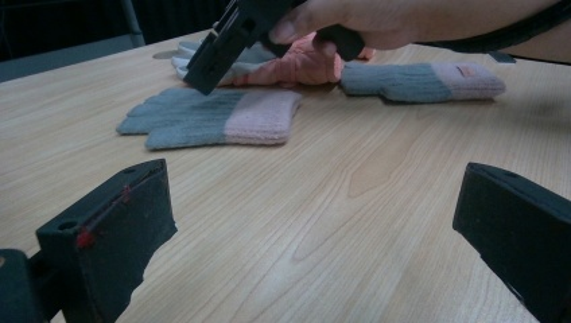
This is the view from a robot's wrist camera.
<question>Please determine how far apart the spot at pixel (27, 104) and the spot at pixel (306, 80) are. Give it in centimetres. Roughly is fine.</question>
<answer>31cm</answer>
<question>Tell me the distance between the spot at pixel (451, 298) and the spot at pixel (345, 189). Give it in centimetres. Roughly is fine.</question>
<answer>8cm</answer>
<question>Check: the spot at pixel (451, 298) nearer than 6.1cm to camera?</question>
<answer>no</answer>
